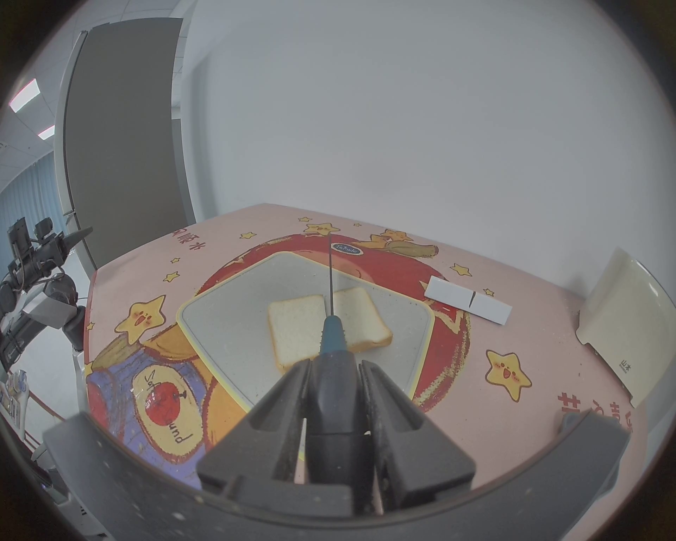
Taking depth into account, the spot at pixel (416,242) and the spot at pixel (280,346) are 0.330 metres apart.
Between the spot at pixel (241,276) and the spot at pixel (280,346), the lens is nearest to the spot at pixel (280,346).
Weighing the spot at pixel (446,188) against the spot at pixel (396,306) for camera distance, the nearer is the spot at pixel (396,306).
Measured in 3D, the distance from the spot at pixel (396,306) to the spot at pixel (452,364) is 0.084 metres.
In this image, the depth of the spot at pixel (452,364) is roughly 0.137 metres.
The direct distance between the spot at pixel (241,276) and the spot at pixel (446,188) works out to 0.401 metres.
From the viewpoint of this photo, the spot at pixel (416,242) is 0.360 metres away.
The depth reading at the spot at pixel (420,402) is 0.112 metres.
